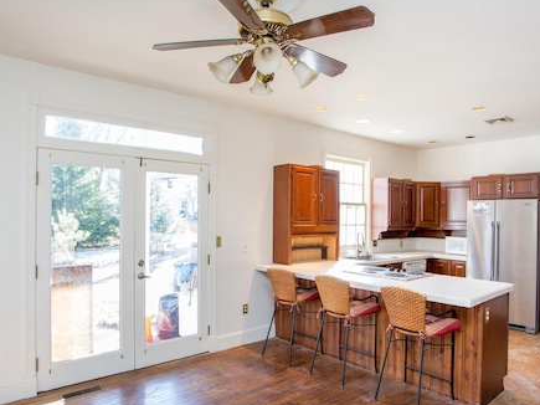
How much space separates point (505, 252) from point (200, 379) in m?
4.37

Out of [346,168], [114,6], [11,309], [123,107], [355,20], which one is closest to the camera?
[355,20]

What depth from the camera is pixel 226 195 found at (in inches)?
177

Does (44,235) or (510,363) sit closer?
(44,235)

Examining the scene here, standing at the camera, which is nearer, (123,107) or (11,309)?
(11,309)

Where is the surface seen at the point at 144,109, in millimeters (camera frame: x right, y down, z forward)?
(-1217, -894, 3917)

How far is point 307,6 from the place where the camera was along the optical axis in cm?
241

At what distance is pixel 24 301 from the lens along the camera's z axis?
3225 millimetres

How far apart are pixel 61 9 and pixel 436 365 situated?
3817 millimetres

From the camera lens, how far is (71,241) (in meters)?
3.48

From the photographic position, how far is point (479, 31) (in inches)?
105

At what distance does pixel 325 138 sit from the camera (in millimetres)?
5649

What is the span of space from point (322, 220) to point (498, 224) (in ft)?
8.41

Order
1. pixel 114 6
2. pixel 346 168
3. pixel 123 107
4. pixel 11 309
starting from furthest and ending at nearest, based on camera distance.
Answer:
pixel 346 168 → pixel 123 107 → pixel 11 309 → pixel 114 6

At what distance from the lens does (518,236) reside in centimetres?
528

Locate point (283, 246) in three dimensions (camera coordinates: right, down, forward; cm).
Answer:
(17, 54, 475)

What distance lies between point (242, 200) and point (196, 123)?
39.6 inches

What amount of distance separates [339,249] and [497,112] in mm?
2531

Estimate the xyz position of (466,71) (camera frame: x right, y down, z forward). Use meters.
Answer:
(1.66, -1.10, 3.37)

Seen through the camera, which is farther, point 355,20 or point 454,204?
point 454,204

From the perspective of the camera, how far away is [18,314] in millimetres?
3194

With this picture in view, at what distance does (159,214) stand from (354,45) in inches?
94.6

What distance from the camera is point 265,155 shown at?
4.88 metres
